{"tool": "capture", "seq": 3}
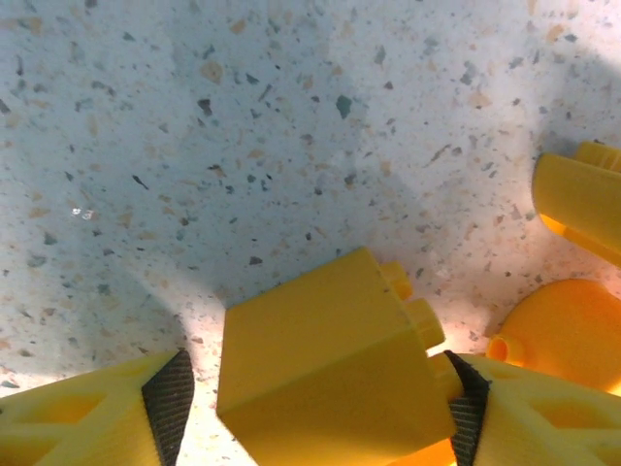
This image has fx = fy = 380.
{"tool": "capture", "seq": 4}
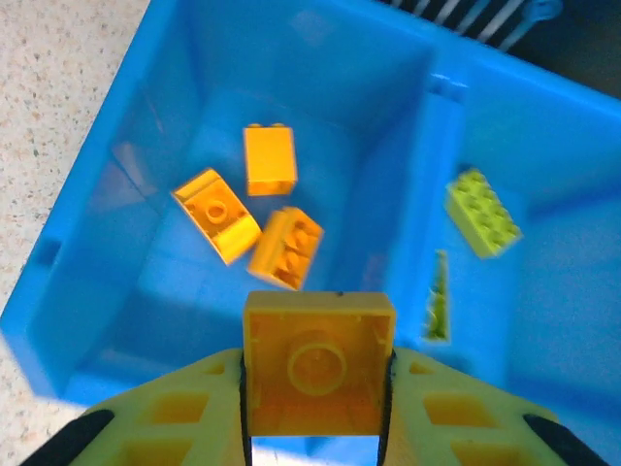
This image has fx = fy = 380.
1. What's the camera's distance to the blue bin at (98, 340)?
I'd say 8.4 inches.
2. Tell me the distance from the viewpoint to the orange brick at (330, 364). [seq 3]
2.6 inches.
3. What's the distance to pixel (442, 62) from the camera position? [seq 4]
That's 7.9 inches.
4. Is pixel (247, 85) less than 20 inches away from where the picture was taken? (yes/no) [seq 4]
Yes
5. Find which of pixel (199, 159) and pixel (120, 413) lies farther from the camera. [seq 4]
Pixel (199, 159) lies farther out.
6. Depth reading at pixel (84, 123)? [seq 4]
Looks like 10.6 inches.
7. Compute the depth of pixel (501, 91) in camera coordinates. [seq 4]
It's 8.6 inches away.
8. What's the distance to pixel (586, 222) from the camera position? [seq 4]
10.2 inches, roughly.
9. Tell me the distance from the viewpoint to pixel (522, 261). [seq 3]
3.9 inches from the camera.
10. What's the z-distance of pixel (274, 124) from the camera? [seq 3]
Pixel (274, 124) sits about 3.0 inches away.
